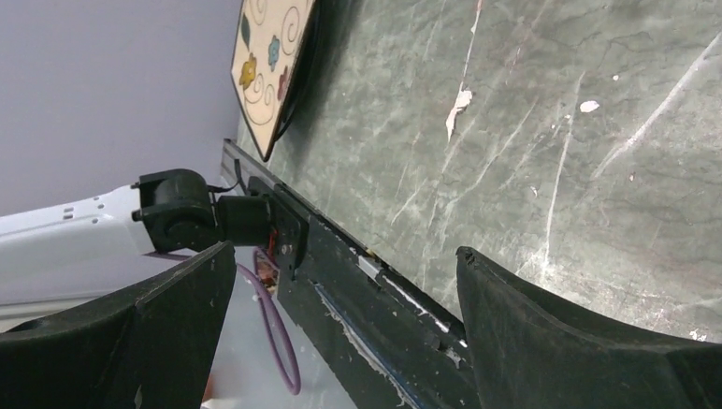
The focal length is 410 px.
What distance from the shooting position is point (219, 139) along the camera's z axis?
74.2cm

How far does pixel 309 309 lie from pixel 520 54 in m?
0.310

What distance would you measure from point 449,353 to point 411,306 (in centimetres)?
4.3

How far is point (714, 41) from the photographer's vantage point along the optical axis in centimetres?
14.6

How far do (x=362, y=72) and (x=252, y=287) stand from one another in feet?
1.172

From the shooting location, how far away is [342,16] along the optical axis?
1.258 ft

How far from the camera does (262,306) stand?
0.536 m

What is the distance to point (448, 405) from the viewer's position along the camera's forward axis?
252 mm

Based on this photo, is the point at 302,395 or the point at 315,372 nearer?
the point at 315,372

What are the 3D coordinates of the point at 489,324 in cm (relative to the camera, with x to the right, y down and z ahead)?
(3.5, 3.3, 11.0)

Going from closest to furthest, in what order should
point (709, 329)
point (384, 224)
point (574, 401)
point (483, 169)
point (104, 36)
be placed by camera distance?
1. point (574, 401)
2. point (709, 329)
3. point (483, 169)
4. point (384, 224)
5. point (104, 36)

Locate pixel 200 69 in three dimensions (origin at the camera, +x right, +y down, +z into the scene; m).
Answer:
(-0.276, -0.231, 0.691)

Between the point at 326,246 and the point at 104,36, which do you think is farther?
the point at 104,36

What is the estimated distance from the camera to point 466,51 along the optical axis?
249mm

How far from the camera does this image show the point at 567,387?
0.226ft

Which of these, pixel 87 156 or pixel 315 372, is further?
pixel 87 156

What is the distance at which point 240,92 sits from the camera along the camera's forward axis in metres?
0.532

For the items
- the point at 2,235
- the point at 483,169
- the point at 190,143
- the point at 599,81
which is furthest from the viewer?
the point at 190,143

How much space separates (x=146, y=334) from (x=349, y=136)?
29.5cm

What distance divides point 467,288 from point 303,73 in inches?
13.36

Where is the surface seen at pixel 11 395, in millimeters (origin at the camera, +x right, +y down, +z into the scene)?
(-49, 27, 56)

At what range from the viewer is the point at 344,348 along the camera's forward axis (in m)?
0.353

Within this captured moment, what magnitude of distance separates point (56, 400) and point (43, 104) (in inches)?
27.97
